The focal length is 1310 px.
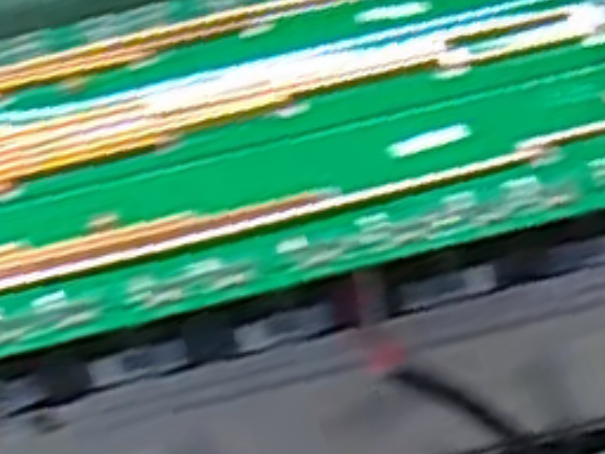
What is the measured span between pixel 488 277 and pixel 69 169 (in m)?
0.120

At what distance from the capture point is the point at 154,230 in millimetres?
348

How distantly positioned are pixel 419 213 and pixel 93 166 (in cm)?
9.4

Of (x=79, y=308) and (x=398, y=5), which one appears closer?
(x=79, y=308)

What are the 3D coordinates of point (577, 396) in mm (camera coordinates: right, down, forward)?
(102, 63, 492)

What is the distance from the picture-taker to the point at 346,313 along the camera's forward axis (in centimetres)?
35.2

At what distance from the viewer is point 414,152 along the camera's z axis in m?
0.359

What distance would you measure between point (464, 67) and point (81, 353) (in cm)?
14.0

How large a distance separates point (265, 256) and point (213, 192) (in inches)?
1.15

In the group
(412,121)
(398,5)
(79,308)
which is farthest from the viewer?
(398,5)

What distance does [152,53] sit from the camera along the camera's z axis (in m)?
0.411

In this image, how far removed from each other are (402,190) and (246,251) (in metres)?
0.046

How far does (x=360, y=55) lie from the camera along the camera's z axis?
395 millimetres

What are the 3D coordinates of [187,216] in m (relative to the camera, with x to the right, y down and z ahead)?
(-0.031, -0.003, 0.350)

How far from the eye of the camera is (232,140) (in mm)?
370

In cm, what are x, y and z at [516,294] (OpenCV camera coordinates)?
(5.8, 1.8, 36.0)

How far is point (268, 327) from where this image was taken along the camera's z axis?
0.351 meters

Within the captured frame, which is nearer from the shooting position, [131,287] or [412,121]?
[131,287]

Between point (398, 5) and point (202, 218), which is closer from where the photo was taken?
point (202, 218)

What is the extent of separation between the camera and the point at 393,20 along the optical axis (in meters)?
0.409

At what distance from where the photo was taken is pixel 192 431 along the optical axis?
1.517 feet

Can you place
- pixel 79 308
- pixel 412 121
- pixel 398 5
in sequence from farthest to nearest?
1. pixel 398 5
2. pixel 412 121
3. pixel 79 308

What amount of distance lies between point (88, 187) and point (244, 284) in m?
0.058
